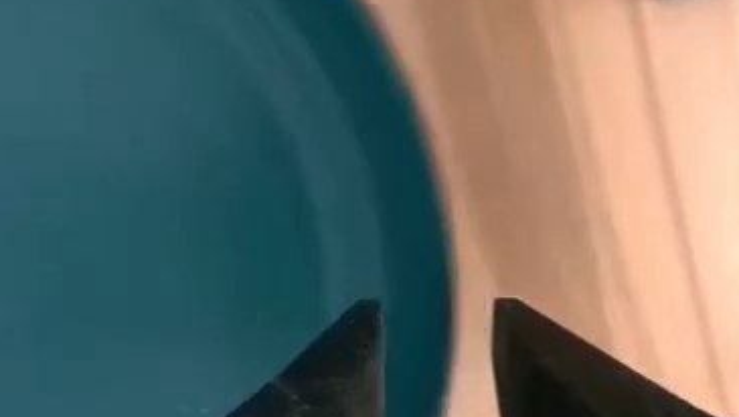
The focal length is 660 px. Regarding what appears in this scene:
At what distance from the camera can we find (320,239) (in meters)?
0.148

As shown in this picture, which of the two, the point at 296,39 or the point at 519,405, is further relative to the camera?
the point at 296,39

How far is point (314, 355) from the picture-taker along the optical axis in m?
0.083

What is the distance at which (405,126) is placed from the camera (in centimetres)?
14.4

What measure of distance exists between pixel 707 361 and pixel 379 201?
0.298ft

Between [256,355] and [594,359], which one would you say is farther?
[256,355]

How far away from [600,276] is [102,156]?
0.379 ft

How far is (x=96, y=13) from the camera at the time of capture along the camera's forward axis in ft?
0.451

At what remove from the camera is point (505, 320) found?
0.097 m

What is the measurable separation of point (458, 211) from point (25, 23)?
0.100 metres

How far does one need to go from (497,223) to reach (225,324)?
6.5 cm

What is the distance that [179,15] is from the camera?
0.139m

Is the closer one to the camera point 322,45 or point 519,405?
point 519,405

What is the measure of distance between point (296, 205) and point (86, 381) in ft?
0.201

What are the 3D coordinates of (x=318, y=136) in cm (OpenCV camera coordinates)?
(-1.1, -1.6, 14.5)

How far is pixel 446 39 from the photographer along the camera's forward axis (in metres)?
0.142

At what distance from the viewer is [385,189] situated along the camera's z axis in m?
0.147

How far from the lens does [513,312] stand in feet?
0.325

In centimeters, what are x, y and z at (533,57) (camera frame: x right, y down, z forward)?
(3.6, -3.3, 14.4)

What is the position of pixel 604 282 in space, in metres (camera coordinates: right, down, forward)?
(0.055, 0.017, 0.153)

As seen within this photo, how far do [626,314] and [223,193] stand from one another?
0.322 feet
